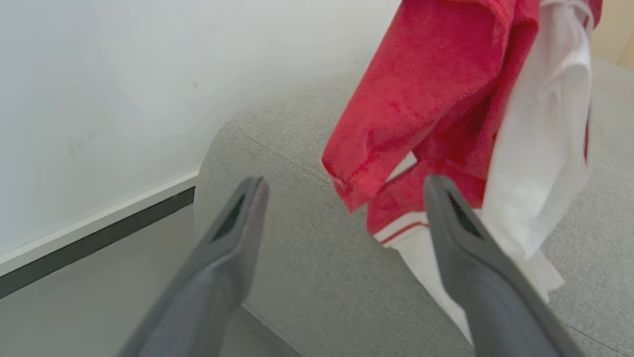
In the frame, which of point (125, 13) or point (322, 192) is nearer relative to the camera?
point (322, 192)

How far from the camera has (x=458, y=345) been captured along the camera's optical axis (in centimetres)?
32.6

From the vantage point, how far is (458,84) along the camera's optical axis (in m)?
0.166

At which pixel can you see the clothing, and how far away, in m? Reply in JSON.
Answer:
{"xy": [463, 52], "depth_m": 0.164}

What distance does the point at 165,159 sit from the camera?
0.712 m

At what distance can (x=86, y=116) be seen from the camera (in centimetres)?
56.0

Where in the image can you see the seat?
(622, 314)

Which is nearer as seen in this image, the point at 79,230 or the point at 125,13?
the point at 125,13

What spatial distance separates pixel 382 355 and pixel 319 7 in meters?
0.726

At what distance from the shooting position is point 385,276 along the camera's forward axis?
0.359m

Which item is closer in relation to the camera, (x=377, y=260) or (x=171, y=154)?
(x=377, y=260)

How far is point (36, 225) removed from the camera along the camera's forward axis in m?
0.580

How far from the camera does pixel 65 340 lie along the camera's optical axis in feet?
1.898

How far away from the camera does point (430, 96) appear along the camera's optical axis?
16.9 centimetres

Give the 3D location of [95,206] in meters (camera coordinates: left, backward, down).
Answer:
(0.355, -0.641, 0.044)

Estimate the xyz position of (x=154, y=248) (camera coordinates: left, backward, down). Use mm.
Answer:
(289, -716, 125)

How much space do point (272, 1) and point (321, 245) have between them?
21.26 inches

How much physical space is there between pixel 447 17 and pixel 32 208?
0.619 meters

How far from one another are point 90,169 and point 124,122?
0.289ft
